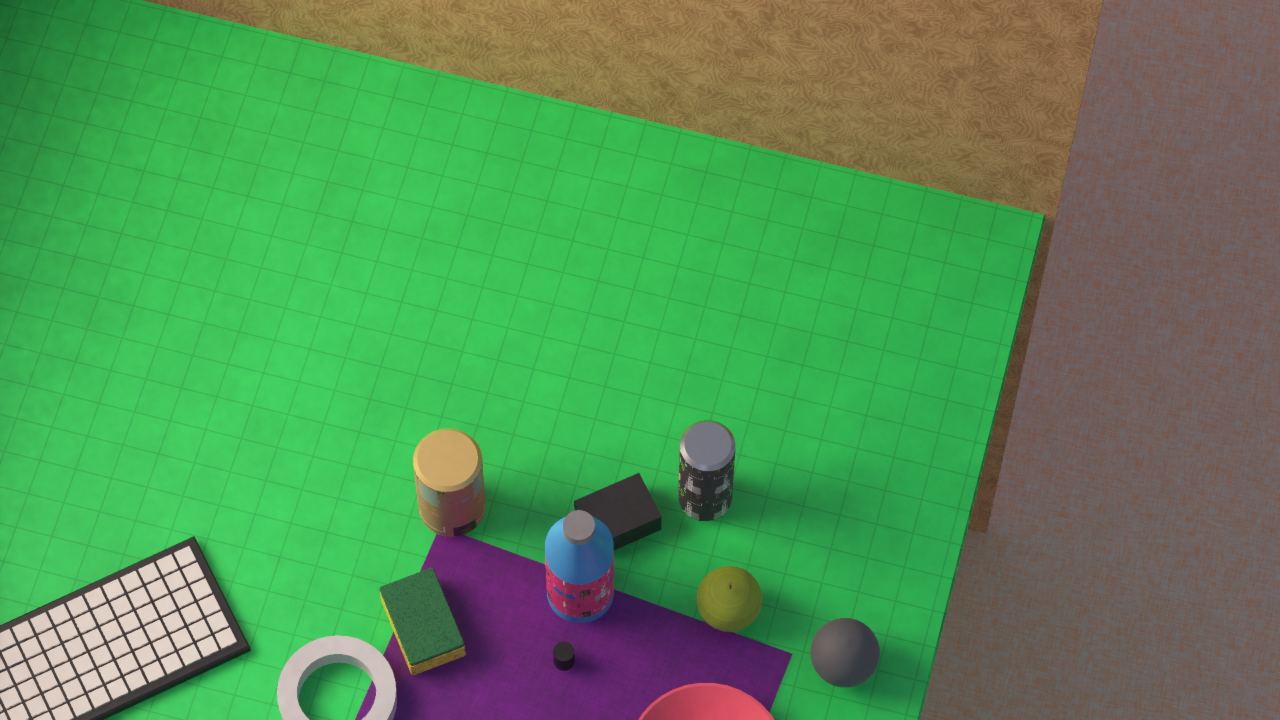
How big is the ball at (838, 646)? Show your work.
Actual span ≈ 6.5 cm
Opposite edges: (820, 628), (869, 677)
Span in the image = √((869 − 820)² + (677 − 628)²) = 69 px
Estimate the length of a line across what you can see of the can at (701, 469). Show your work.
Actual span ≈ 5.2 cm
Opposite edges: (679, 468), (733, 472)
Span in the image = √((733 − 679)² + (472 − 468)²) = 54 px
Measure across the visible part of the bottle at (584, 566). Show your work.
Actual span ≈ 6.3 cm
Opposite edges: (546, 566), (613, 566)
Span in the image = 613 − 546 = 67 px
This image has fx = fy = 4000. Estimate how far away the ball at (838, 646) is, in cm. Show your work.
Distance from the camera = focal length × actual span / span in the image = 4000 × 6.5 / 69 = 376.8 cm
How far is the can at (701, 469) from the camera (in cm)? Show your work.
Distance from the camera = focal length × actual span / span in the image = 4000 × 5.2 / 54 = 385.2 cm
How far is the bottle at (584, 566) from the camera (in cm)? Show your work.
Distance from the camera = focal length × actual span / span in the image = 4000 × 6.3 / 67 = 376.1 cm
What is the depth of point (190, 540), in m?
3.90
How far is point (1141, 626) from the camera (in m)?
4.78
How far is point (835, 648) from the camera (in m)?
3.80
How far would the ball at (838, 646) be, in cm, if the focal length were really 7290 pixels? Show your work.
Distance from the camera = focal length × actual span / span in the image = 7290 × 6.5 / 69 = 686.7 cm
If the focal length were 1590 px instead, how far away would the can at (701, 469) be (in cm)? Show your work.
Distance from the camera = focal length × actual span / span in the image = 1590 × 5.2 / 54 = 153.1 cm
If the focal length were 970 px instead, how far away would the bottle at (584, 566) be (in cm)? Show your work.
Distance from the camera = focal length × actual span / span in the image = 970 × 6.3 / 67 = 91.2 cm
